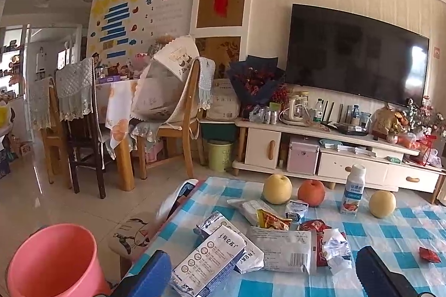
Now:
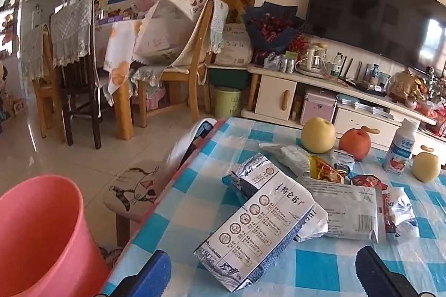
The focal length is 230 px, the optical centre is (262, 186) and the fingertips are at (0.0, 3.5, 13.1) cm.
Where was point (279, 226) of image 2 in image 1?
[220, 261]
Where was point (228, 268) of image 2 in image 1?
[186, 287]
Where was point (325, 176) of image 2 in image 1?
[270, 224]
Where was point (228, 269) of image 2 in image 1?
[186, 288]
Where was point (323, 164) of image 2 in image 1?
[268, 216]
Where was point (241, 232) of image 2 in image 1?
[195, 265]
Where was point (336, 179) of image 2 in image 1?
[280, 226]
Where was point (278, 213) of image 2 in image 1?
[220, 253]
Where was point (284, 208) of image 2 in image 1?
[223, 250]
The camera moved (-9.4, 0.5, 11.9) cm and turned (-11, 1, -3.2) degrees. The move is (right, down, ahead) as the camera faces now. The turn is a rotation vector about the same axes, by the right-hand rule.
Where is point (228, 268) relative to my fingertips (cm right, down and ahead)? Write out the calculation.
Same point in image 1: (186, 287)
Lens distortion: too large to triangulate
Depth by eye ≈ 21.1 cm
Right of the camera ≈ -3.4 cm
Down from the camera ≈ 7.9 cm
Offset = (right, down, depth) - fingertips = (-3.4, 7.9, 21.1) - (0.0, 3.5, 13.1) = (-3.4, 4.4, 8.0) cm
Is that point where the fingertips would close? no
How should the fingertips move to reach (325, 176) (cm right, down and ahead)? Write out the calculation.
Same point in image 1: (270, 224)
Lens distortion: small
With the camera's turn undone = (270, 224) rotated by (11, -1, 3.2) degrees = (265, 180)
Parallax in x = 265 - 325 = -60 px
Pixels from centre = 265 - 262 = 3 px
Depth = (focal length × move right - pixels from centre × move ahead) / parallax = (230 × (-9.4) - 3 × 11.9) / (-60) = (-2162 - 35.7) / (-60) = -2197.7 / (-60) = 36.6 cm
Right of the camera ≈ 10.2 cm
Down from the camera ≈ -1.7 cm
Offset = (right, down, depth) - fingertips = (10.2, -1.7, 36.6) - (0.0, 3.5, 13.1) = (10.2, -5.2, 23.5) cm
Is that point where the fingertips would close? no
